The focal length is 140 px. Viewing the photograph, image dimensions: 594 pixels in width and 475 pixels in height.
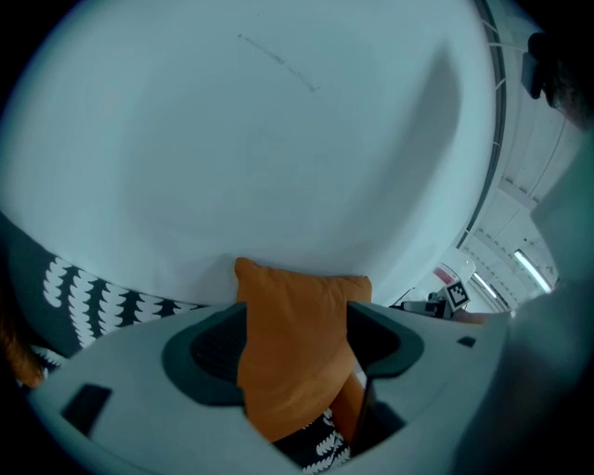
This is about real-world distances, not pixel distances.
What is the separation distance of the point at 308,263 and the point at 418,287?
1020 millimetres

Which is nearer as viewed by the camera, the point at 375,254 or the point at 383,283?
the point at 375,254

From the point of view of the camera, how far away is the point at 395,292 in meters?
0.89

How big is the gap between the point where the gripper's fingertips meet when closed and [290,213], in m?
0.11

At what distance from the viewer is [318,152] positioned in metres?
0.15

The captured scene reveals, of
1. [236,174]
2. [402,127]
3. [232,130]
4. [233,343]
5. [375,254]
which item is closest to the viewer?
[233,343]

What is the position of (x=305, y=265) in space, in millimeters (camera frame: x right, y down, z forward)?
(15, 55, 259)

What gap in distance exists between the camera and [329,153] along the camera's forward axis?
154 mm

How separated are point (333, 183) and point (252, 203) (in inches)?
4.31

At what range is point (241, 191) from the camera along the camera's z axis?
142 millimetres

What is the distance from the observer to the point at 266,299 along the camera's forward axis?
178 mm

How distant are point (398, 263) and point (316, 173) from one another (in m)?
0.57

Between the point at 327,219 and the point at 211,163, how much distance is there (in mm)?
169

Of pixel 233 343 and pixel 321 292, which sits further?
pixel 321 292

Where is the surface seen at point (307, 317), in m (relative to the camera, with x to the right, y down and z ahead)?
(0.015, 0.127, 0.199)

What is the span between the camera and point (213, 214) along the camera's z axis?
141 mm

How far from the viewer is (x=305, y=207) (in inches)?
7.35

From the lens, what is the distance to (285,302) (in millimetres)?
187

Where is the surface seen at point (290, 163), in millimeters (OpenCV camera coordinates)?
(-8, -81, 146)

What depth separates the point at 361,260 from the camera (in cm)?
34.7

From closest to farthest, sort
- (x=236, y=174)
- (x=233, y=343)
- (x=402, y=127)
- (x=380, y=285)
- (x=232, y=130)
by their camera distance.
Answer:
(x=233, y=343), (x=232, y=130), (x=236, y=174), (x=402, y=127), (x=380, y=285)

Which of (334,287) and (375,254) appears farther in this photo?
(375,254)

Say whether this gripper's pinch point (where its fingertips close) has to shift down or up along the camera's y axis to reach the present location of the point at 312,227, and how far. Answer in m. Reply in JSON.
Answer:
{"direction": "up", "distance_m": 0.067}

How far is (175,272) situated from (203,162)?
15.2cm

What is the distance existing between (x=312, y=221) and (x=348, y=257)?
15.7 cm

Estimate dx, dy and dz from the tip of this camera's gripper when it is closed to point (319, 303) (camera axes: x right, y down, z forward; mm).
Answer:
(29, 60, 111)

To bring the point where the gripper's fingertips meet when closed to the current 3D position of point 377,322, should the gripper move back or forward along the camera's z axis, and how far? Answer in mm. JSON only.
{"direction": "back", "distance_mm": 56}
